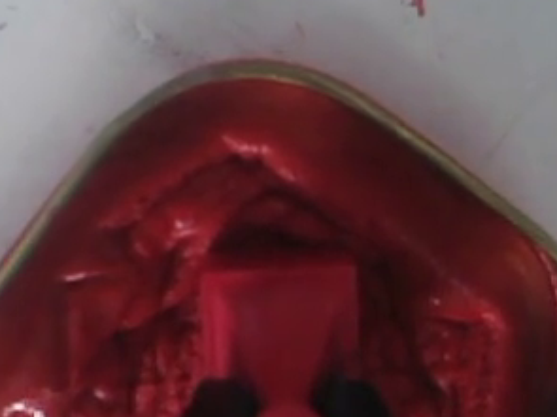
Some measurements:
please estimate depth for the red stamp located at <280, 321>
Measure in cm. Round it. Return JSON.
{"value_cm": 11}
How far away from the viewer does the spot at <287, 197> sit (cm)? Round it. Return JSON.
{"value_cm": 13}
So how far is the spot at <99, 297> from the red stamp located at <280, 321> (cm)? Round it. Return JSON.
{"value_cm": 3}
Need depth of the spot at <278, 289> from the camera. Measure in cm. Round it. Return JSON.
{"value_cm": 11}
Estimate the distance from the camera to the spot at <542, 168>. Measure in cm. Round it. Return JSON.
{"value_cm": 14}
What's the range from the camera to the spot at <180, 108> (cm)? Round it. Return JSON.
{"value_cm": 12}
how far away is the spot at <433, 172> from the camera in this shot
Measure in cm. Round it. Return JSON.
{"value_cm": 13}
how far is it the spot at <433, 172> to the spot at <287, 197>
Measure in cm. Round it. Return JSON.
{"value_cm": 2}
